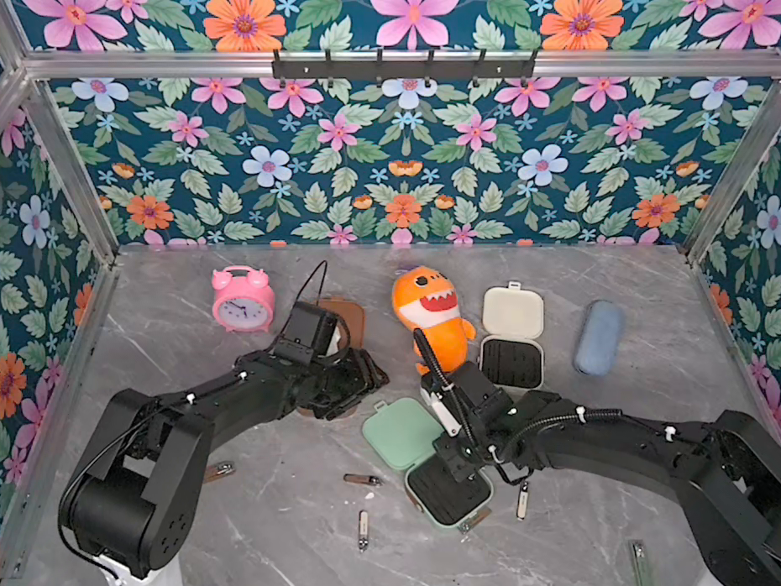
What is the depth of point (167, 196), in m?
1.165
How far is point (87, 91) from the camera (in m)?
0.990
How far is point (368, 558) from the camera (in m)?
0.858
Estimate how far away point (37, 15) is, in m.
0.903
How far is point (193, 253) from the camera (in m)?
1.247
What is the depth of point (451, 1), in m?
0.889
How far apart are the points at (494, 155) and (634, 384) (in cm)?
46.5
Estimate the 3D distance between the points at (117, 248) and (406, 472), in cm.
75.7
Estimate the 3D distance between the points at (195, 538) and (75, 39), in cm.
76.1
